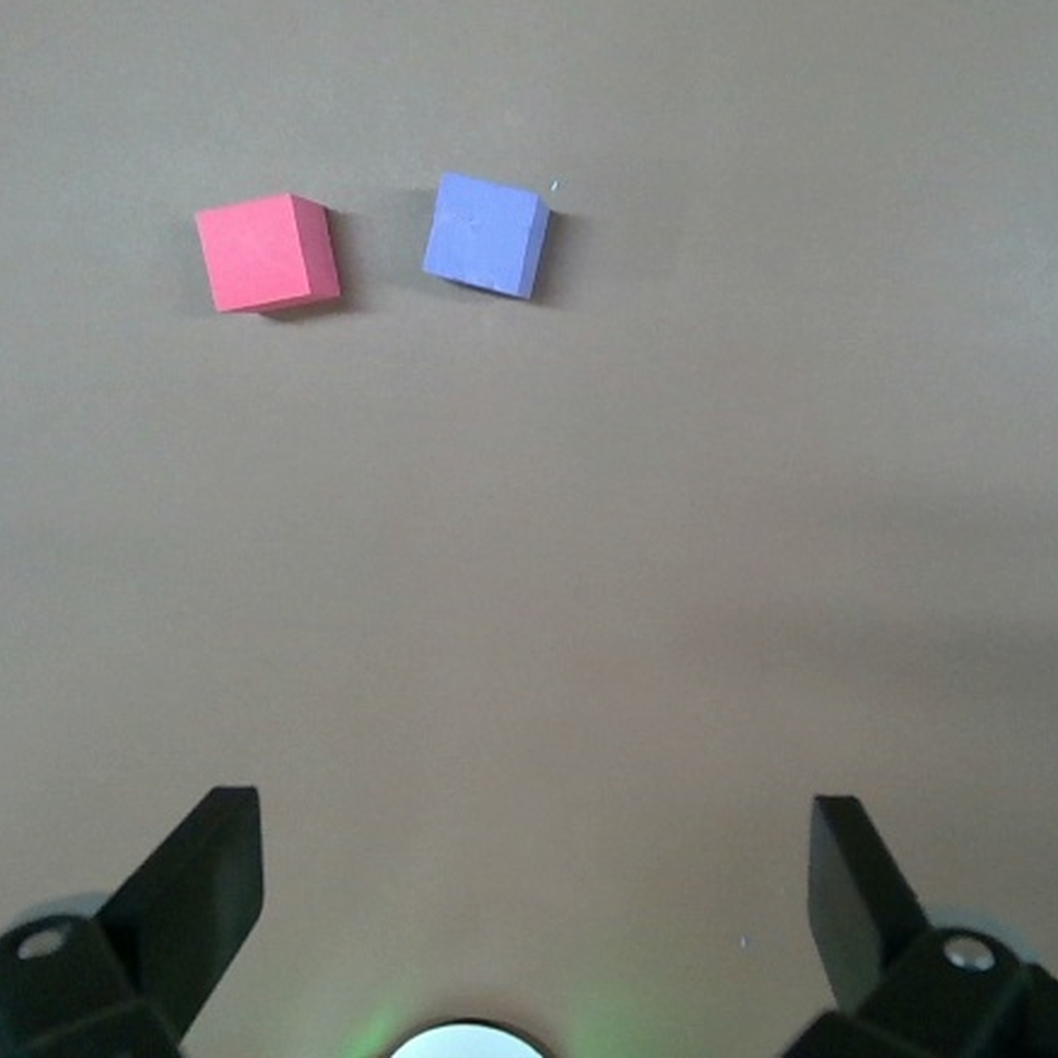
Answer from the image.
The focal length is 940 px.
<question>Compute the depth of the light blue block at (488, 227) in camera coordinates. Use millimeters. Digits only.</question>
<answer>541</answer>
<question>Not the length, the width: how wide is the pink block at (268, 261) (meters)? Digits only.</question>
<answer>0.072</answer>
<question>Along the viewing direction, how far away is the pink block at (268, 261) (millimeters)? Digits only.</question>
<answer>553</answer>
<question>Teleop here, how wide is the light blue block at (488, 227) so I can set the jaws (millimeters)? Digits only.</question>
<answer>63</answer>
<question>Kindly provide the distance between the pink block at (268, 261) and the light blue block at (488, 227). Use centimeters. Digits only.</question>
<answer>13.3</answer>
